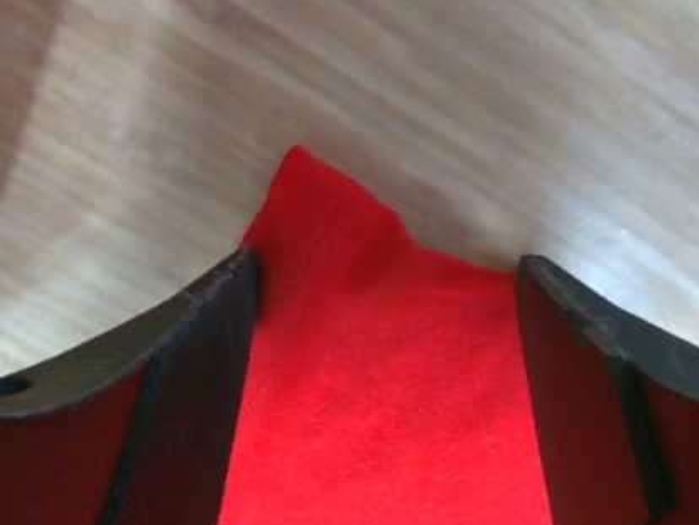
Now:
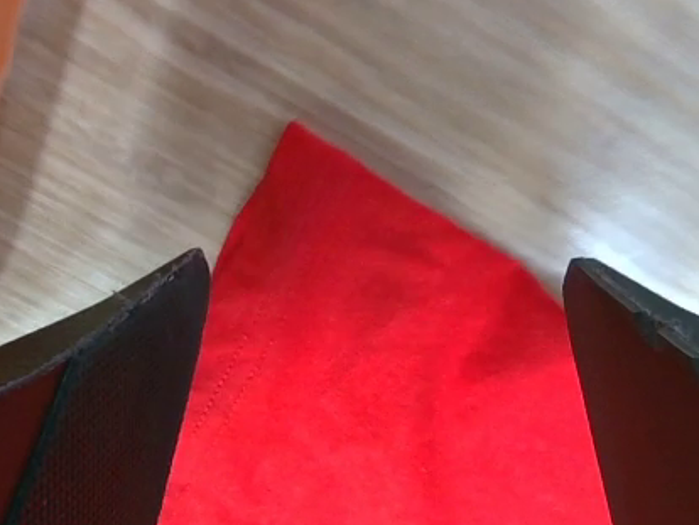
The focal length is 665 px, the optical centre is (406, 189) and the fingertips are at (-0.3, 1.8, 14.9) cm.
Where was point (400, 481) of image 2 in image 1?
[401, 519]
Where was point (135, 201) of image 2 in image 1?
[130, 183]
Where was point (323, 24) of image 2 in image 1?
out of view
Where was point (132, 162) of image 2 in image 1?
[128, 139]
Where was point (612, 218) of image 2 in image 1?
[659, 220]
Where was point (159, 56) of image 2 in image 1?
[163, 19]
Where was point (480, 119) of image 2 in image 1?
[521, 103]
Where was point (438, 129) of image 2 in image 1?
[473, 113]
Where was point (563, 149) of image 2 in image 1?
[609, 141]
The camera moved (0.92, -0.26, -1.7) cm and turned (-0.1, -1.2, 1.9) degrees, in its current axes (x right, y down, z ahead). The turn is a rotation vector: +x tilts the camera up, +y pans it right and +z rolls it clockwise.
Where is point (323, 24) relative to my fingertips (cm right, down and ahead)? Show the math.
Match in image 1: out of view, so can't triangulate
Depth by eye ≈ 15.4 cm
Right of the camera = (x - centre x) · depth / focal length = (323 - 406) · 15.4 / 665 = -1.9 cm
Down from the camera = (y - centre y) · depth / focal length = (24 - 189) · 15.4 / 665 = -3.8 cm
Offset = (right, down, depth) - fingertips = (-1.9, -3.8, 15.4) - (-0.3, 1.8, 14.9) = (-1.6, -5.6, 0.5) cm
Between the fingers? no
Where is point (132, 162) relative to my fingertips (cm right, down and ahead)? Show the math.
Match in image 1: (128, 139)
Lens distortion: small
With the camera's turn undone = (128, 139) rotated by (0.1, 1.2, -1.9) degrees = (143, 147)
Disparity in y = 147 - 162 = -15 px
Pixels from centre = 147 - 189 = -42 px
Depth = (focal length · move down - pixels from centre · move ahead) / disparity = (665 · (-0.26) - (-42) · (-1.7)) / (-15) = (-172.9 - 71.4) / (-15) = -244.3 / (-15) = 16.3 cm
Right of the camera = (x - centre x) · depth / focal length = (132 - 406) · 16.3 / 665 = -6.7 cm
Down from the camera = (y - centre y) · depth / focal length = (162 - 189) · 16.3 / 665 = -0.7 cm
Offset = (right, down, depth) - fingertips = (-6.7, -0.7, 16.3) - (-0.3, 1.8, 14.9) = (-6.4, -2.5, 1.4) cm
Between the fingers? no
